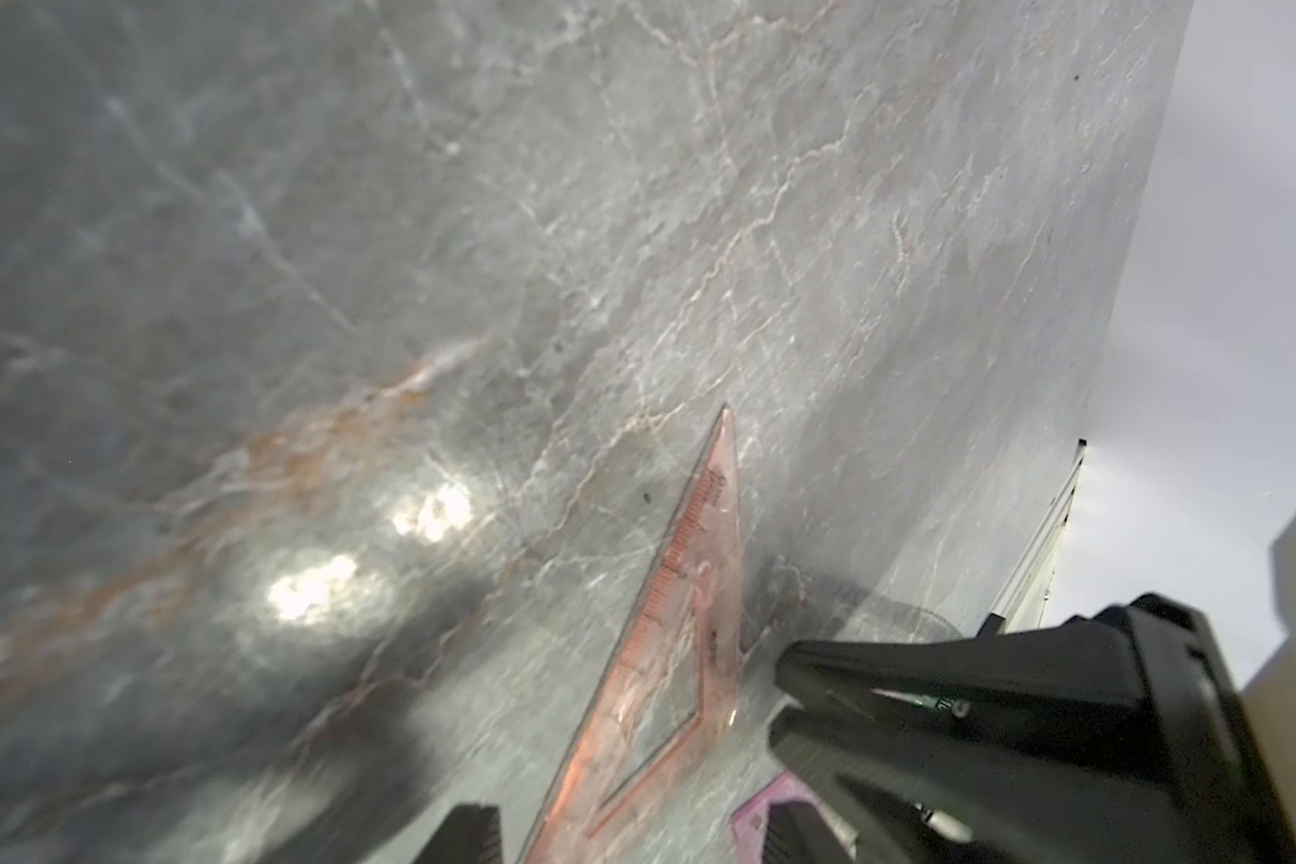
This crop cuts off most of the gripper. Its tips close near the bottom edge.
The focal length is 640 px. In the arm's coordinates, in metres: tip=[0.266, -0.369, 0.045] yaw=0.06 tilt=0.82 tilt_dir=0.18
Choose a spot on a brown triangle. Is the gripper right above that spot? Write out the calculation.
Brown triangle: at (598, 808)
Spot straight below the gripper: (516, 749)
Gap right in the image ≈ 0.019 m
Gap up in the image ≈ -0.029 m
Image right, in the arm's axes = (cos(yaw), sin(yaw)) = (cos(0.06), sin(0.06)) = (0.998, 0.060)
Image up, in the arm's axes = (-sin(yaw), cos(yaw)) = (-0.060, 0.998)
Move = gap right * image right + gap up * image up = 0.019 * (0.998, 0.060) + (-0.029) * (-0.060, 0.998) = (0.021, -0.028) m
Target = tip + move = (0.266, -0.369) + (0.021, -0.028) = (0.287, -0.397) m
Distance to move = sqrt(0.021^2 + (-0.028)^2) = 0.035 m
Lined up (within 0.02 m)? 0.035 >= 0.02, so no
